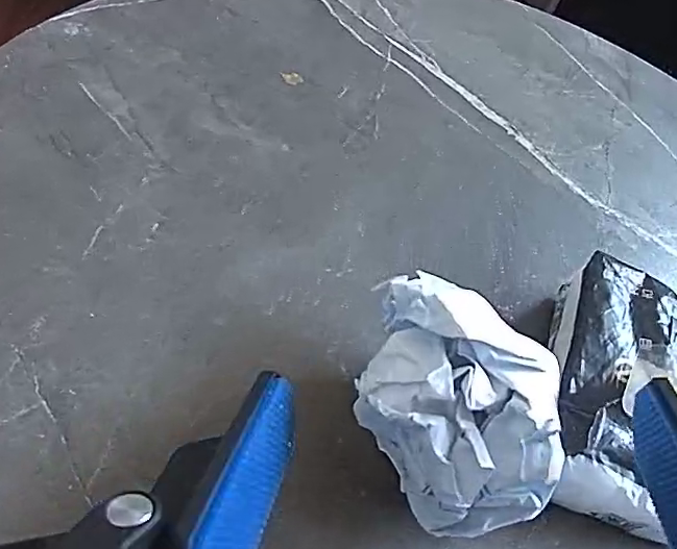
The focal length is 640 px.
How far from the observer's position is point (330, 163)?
202 millimetres

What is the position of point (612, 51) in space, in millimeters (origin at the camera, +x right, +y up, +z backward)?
(152, 126, -321)

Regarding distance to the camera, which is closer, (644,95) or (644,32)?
(644,95)

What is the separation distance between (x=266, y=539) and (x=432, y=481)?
0.040 meters

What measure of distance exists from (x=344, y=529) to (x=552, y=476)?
48 mm

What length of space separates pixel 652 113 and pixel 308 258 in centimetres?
21.4

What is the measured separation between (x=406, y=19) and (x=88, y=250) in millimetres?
183

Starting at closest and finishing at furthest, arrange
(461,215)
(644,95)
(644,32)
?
(461,215) < (644,95) < (644,32)

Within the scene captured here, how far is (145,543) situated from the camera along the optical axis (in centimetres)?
7.8

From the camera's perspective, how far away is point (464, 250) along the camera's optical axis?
19.5 centimetres

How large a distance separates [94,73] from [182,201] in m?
0.063

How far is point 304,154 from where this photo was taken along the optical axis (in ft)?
0.663

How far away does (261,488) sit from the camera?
10.3 cm

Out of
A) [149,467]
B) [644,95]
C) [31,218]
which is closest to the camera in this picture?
[149,467]

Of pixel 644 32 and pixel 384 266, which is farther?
pixel 644 32

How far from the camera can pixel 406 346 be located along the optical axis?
12.1cm

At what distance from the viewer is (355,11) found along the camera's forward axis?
0.864 ft

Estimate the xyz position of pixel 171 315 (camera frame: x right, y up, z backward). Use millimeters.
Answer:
(-42, -10, -155)

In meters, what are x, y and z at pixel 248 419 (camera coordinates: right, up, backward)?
(-0.015, -0.024, -0.105)

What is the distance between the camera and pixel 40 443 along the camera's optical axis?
0.418ft

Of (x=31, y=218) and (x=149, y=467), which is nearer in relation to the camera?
(x=149, y=467)

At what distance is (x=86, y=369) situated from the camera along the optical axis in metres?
0.140

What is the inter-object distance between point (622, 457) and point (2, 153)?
18.5 cm
